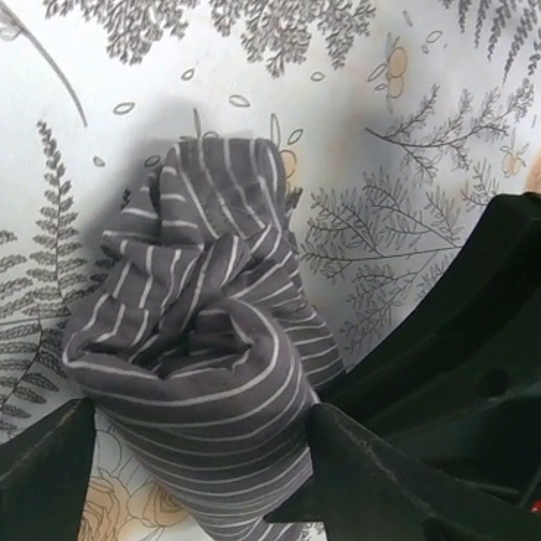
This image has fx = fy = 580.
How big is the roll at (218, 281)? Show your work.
Physical size ≈ 10.4 cm
Edge pixels: (168, 489), (253, 137)
Size in the image = √((253 − 168)² + (489 − 137)²) = 362 px
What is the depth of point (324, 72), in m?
0.181
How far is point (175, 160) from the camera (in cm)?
15.3
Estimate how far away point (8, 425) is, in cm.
15.4
